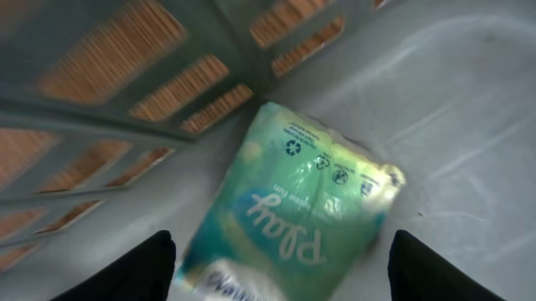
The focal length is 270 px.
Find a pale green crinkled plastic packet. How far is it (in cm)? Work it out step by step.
Pixel: (293, 221)
Edges: (220, 190), (354, 259)
Size in the image = sqrt((354 - 220)**2 + (259 - 190)**2) = 151 px
Physical size ~ 4.6 cm
Depth = focal length * physical size / size in the image = 270 * 4.6 / 151 = 8.2 cm
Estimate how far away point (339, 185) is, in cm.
8.1
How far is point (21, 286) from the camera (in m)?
0.133
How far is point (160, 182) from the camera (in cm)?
11.3
